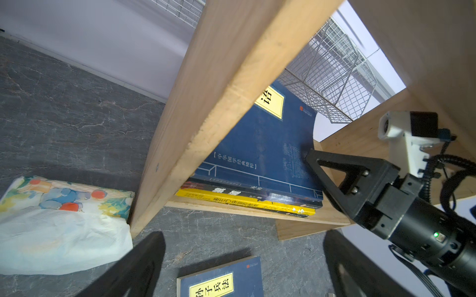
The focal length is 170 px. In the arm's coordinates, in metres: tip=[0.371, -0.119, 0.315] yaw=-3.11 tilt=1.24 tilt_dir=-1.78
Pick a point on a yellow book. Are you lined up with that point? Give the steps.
Yellow book: at (192, 193)
Spot straight below the gripper: (136, 281)
Offset right in the image ≈ -0.012 m (measured in the arm's xy plane; from this camera angle, the point appears right of the landing spot)
Offset up in the image ≈ 0.048 m
Image right, in the arm's axes = (cos(yaw), sin(yaw)) = (cos(-3.11), sin(-3.11)) = (-1.000, -0.032)
Image up, in the arm's axes = (-sin(yaw), cos(yaw)) = (0.032, -1.000)
Move = offset right × image right + offset up × image up = -0.012 × (-1.000, -0.032) + 0.048 × (0.032, -1.000) = (0.014, -0.048) m
New position = tip + move = (0.371, -0.119) + (0.014, -0.048) = (0.385, -0.167) m
Distance to move = √(0.014² + (-0.048)²) = 0.050 m
Lined up (within 0.02 m)? 0.050 ≥ 0.02, so no
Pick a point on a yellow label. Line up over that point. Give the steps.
Yellow label: at (217, 287)
Spot straight below the gripper: (136, 281)
Offset right in the image ≈ 0.143 m
Offset up in the image ≈ -0.007 m
Image right, in the arm's axes = (cos(yaw), sin(yaw)) = (cos(-3.11), sin(-3.11)) = (-1.000, -0.032)
Image up, in the arm's axes = (-sin(yaw), cos(yaw)) = (0.032, -1.000)
Move = offset right × image right + offset up × image up = 0.143 × (-1.000, -0.032) + (-0.007) × (0.032, -1.000) = (-0.143, 0.002) m
New position = tip + move = (0.371, -0.119) + (-0.143, 0.002) = (0.228, -0.117) m
Distance to move = √((-0.143)² + 0.002²) = 0.143 m
Lined up before moving (within 0.02 m)? 0.143 ≥ 0.02, so no
